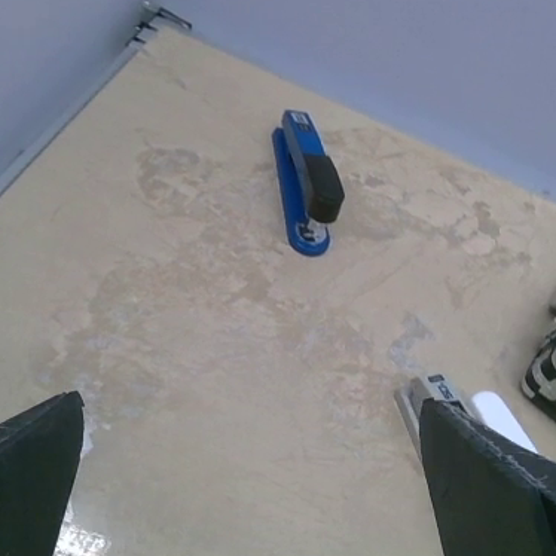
Aligning the TCP with the stapler at column 311, row 188 requires a shift to the right.
